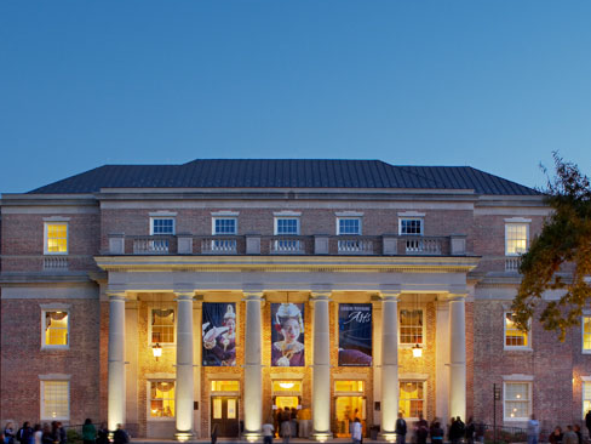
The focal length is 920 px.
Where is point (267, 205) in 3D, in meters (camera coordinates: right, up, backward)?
(-1.49, 0.86, -48.06)

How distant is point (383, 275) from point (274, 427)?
9431mm

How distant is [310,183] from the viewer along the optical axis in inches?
1983

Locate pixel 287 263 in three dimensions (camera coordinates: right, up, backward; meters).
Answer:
(-0.38, -2.00, -44.06)

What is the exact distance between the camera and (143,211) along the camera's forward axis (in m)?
47.8

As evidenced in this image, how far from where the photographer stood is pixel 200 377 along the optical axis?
4680 cm

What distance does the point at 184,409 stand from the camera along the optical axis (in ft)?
142

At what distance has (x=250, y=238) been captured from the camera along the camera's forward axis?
44.4 m

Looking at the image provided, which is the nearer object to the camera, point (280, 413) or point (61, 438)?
point (61, 438)

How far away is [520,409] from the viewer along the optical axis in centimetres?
4768

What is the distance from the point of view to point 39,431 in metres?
35.0

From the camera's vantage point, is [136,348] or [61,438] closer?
[61,438]

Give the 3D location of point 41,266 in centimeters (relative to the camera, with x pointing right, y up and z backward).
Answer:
(-1325, -231, -4767)

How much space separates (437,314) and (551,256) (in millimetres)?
24171

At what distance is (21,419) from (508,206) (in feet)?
90.5

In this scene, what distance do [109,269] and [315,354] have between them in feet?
35.1

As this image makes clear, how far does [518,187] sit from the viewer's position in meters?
51.3

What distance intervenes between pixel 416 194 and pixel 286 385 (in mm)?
11897

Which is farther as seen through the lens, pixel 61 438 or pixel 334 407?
pixel 334 407

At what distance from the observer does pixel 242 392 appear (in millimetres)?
47463

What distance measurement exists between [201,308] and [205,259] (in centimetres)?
324
